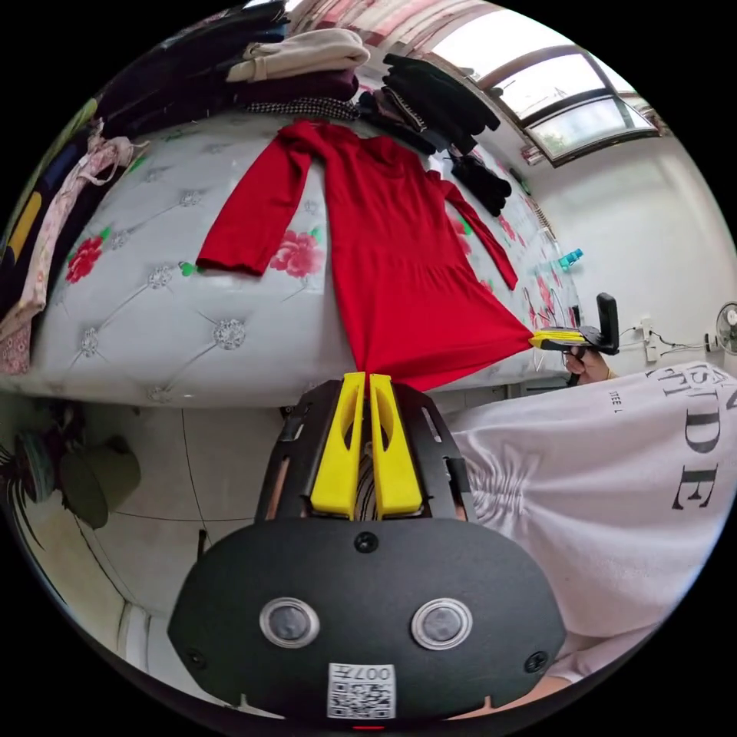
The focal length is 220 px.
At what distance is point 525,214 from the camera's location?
88.2 centimetres

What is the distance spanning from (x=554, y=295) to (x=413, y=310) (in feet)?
3.66

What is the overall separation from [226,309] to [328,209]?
20.7 cm

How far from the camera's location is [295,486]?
0.208ft

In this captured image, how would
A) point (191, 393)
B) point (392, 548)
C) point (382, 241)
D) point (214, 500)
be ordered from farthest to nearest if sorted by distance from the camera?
1. point (214, 500)
2. point (382, 241)
3. point (191, 393)
4. point (392, 548)

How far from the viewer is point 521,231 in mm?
718

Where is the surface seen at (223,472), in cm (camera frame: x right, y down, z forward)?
(-63.4, 41.9, 75.5)

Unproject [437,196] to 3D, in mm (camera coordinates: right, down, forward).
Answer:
(147, -391, 365)

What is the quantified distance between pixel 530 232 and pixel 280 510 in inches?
56.43

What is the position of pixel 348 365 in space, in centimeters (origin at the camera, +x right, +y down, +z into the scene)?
(-2.5, -1.3, 25.1)

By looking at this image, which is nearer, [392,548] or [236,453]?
[392,548]

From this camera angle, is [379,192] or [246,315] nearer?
[246,315]

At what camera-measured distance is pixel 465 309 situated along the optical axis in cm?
32.3

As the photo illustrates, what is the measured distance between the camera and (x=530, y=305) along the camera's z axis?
585mm

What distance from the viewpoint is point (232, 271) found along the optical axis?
191 millimetres

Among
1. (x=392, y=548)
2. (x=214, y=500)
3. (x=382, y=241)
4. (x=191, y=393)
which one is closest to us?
(x=392, y=548)

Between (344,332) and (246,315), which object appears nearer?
(246,315)

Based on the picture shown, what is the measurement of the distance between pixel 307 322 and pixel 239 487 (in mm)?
927

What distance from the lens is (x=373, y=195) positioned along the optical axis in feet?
0.95

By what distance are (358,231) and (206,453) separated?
0.98 m

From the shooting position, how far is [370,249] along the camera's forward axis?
0.900ft

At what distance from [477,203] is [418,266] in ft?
1.64

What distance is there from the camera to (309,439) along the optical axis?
0.08 meters
